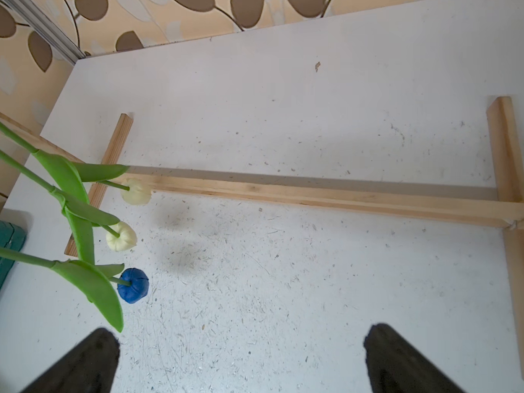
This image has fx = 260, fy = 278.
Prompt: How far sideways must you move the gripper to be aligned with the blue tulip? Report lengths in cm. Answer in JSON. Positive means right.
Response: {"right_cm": -12.0}

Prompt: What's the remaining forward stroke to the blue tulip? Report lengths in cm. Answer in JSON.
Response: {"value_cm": 15.2}

